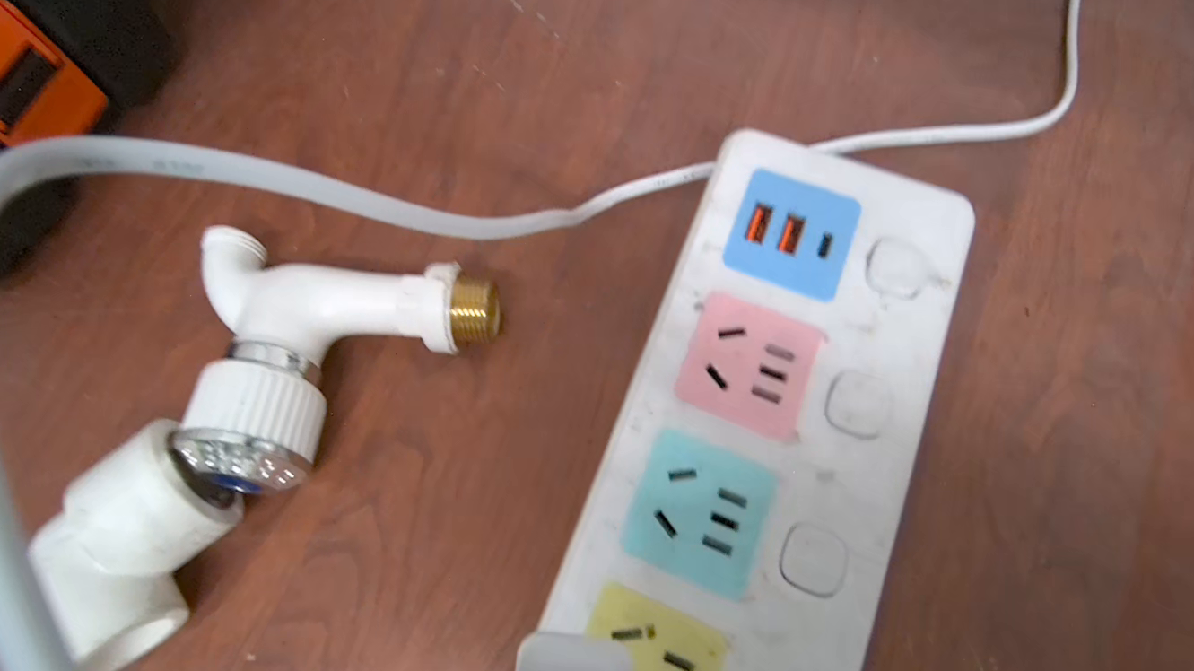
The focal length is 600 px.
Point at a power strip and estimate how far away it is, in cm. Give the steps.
Pixel: (730, 548)
Edge pixels: (592, 487), (887, 564)
Size in the image = √((887 - 592)² + (564 - 487)²) = 305 px
True size ≈ 7.9 cm
Distance from the camera = focal length × true size / size in the image = 600 × 7.9 / 305 = 15.5 cm
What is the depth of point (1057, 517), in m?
0.18
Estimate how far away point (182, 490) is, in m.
0.17
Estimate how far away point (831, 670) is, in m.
0.15
